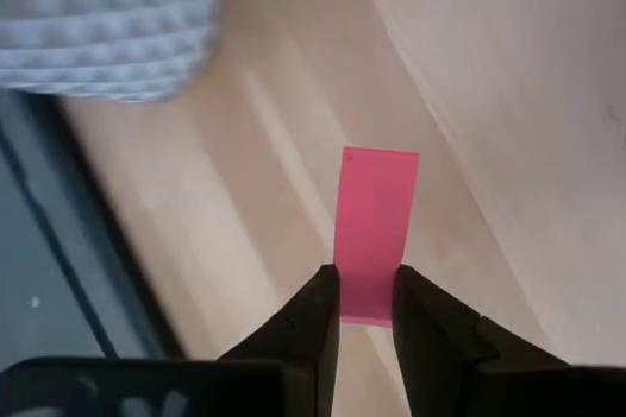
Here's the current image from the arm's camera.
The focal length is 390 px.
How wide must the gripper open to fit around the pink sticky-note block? 0.018m.
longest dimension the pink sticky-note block 0.044m.
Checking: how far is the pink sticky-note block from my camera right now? 0.094m.
